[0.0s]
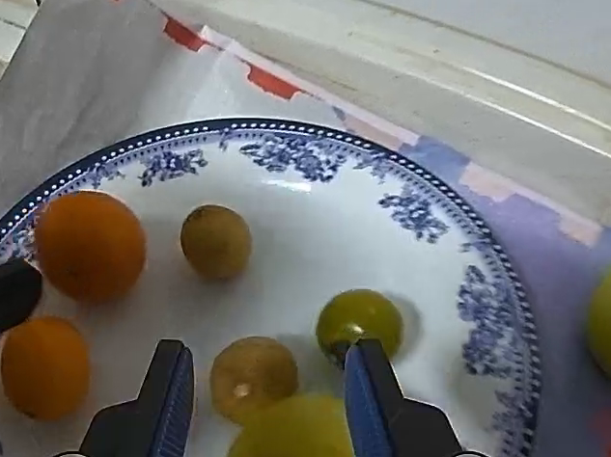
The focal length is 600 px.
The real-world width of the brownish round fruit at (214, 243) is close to 0.026 meters.
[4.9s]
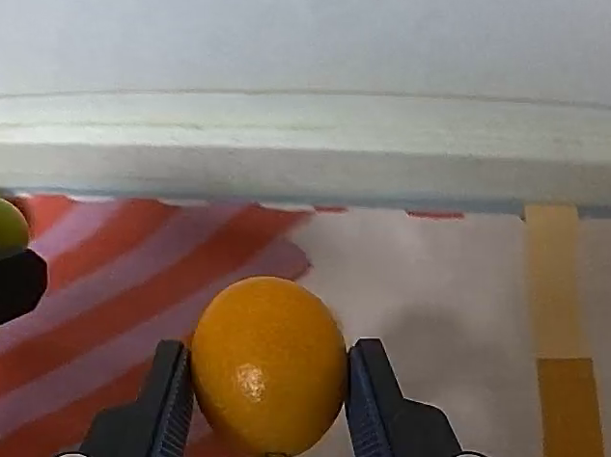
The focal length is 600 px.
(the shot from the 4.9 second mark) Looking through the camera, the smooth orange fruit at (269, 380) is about 0.107 meters away.
